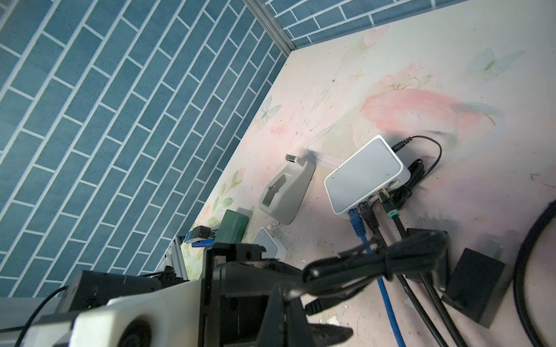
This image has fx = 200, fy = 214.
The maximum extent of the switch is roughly 10 centimeters.
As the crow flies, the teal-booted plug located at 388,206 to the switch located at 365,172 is 5 centimeters.
